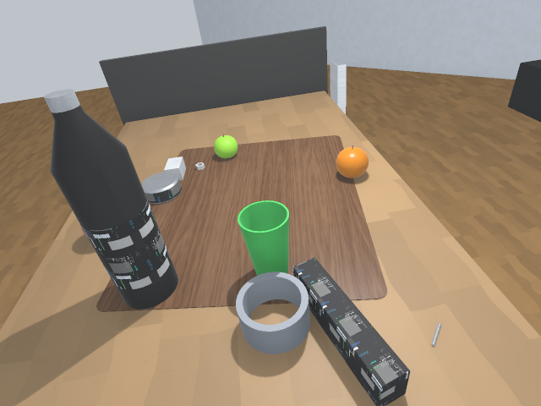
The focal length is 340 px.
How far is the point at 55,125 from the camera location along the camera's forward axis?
0.37 m

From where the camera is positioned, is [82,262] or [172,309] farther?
[82,262]

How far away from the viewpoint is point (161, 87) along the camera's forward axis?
1.16 meters

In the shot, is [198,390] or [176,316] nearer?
[198,390]

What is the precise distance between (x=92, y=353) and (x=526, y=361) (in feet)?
1.76

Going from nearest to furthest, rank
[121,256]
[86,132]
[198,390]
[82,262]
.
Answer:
1. [86,132]
2. [198,390]
3. [121,256]
4. [82,262]

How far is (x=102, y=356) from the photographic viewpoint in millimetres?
454

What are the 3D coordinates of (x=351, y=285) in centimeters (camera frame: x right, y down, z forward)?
(11.9, 12.1, 50.0)

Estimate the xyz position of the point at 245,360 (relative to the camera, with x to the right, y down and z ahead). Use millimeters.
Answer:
(-31, 197, 425)

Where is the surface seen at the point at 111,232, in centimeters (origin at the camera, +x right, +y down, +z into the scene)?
(-19.9, 3.6, 42.4)

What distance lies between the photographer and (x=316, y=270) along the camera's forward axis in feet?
1.53

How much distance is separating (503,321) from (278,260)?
296 millimetres

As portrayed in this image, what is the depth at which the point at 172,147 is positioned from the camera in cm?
98.2

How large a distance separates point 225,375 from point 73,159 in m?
0.31

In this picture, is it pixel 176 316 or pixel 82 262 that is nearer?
pixel 176 316

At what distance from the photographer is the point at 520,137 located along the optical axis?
7.271ft

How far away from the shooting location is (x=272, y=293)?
19.17 inches

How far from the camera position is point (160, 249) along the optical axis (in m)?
0.49

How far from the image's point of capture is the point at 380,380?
0.34 meters

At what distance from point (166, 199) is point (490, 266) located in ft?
4.38

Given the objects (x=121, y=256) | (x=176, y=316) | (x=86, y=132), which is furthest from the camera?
(x=176, y=316)

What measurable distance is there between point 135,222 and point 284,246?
202mm

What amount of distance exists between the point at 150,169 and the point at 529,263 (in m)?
1.49
